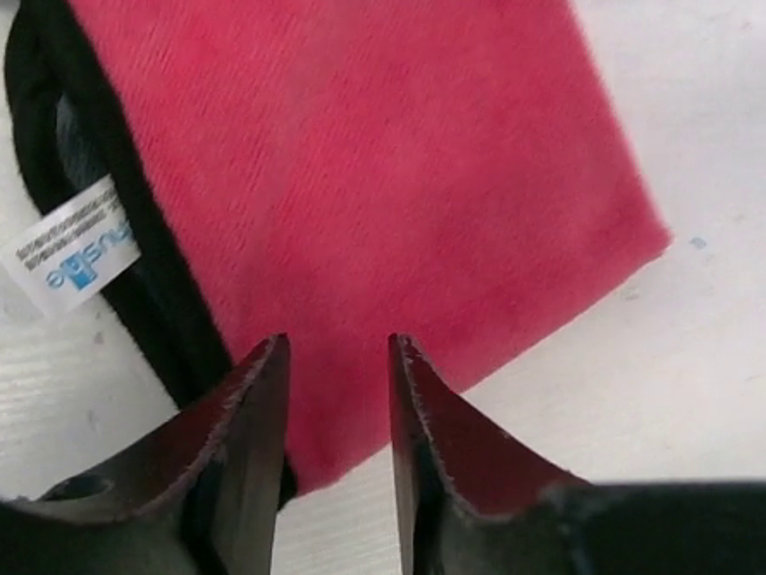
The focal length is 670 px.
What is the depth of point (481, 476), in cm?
7.5
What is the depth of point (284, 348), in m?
0.14
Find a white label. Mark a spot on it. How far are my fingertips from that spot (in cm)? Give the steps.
Where the fingertips would meet: pixel (340, 345), depth ≈ 14.8 cm
White label: pixel (81, 245), depth ≈ 15.3 cm
Forward = object depth − fingertip depth = 15.3 − 14.8 = 0.5 cm
Right of the fingertips ≈ -6.0 cm
Down from the fingertips ≈ -2.2 cm
Total distance = √(forward² + right² + down²) = √(0.5² + (-6.0)² + (-2.2)²) = 6.4 cm
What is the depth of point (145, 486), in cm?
7.2
